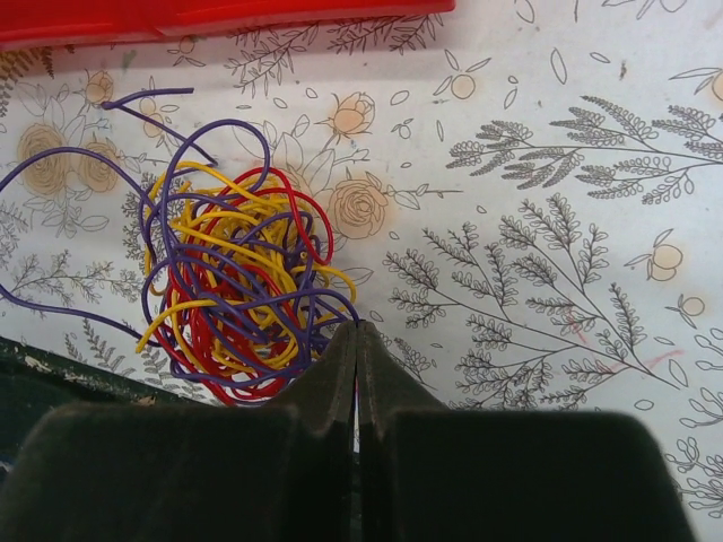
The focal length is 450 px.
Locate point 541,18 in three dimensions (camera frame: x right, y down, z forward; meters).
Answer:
(0.066, -0.095, 0.162)

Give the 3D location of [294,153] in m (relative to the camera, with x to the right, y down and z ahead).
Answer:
(-0.030, -0.055, 0.199)

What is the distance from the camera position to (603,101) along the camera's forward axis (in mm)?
159

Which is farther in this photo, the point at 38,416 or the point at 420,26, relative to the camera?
the point at 38,416

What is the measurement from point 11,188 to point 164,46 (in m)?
0.133

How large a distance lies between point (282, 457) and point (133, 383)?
26.4 cm

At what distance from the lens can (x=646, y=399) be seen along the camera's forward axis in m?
0.169

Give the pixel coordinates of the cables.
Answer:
(232, 288)

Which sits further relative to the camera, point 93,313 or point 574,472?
point 93,313

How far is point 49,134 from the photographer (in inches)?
9.54

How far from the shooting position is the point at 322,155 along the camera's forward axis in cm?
19.5

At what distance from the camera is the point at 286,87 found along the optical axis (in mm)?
196

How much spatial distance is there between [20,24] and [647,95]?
10.12 inches

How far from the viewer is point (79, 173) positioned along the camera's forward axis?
0.786ft

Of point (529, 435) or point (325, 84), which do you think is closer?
point (529, 435)

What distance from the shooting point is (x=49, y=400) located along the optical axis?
0.926ft

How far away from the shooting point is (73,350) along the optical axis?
260 mm

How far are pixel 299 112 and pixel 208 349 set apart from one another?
0.109 meters
